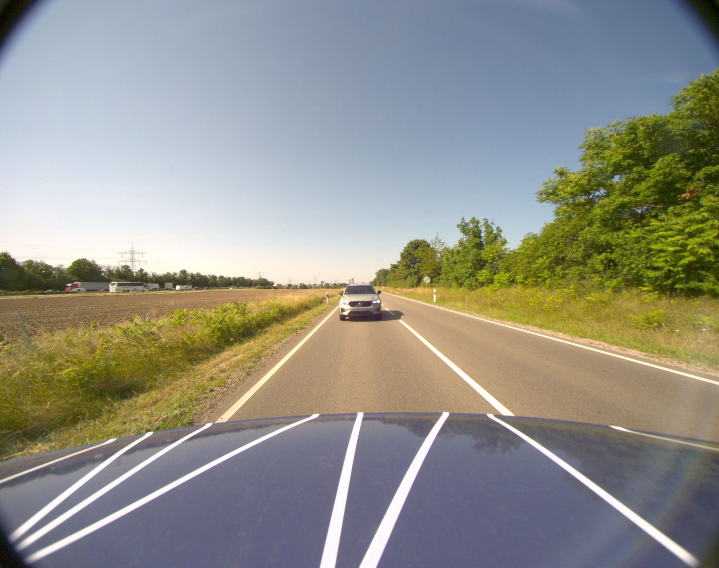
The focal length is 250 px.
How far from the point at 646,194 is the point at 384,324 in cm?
959

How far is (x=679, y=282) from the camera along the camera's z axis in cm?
731

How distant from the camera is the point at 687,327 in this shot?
637cm

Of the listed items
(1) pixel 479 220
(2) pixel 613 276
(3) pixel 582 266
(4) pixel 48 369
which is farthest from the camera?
(1) pixel 479 220

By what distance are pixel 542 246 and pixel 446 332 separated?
9.03 m

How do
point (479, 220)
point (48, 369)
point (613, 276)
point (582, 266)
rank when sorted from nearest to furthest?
point (48, 369)
point (613, 276)
point (582, 266)
point (479, 220)

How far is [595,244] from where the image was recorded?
10433 millimetres

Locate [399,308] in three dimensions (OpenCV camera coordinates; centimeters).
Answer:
(255, 146, 1673)

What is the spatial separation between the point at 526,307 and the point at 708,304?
555 cm

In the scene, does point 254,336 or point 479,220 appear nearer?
point 254,336

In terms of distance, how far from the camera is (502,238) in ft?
61.3

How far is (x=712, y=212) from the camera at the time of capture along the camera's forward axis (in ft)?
23.0

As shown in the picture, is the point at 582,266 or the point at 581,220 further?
the point at 581,220

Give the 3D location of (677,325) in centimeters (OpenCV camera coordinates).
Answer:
(849, 104, 677)

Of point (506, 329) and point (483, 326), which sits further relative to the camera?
point (483, 326)

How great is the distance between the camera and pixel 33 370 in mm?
3935

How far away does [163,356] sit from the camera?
219 inches

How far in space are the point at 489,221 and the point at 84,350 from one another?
23566 mm

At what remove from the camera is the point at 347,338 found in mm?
7984

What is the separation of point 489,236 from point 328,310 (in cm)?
1370

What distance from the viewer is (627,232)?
932 cm

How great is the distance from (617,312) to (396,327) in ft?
24.0

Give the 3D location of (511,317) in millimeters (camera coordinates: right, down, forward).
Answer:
(6474, 1341, 10872)
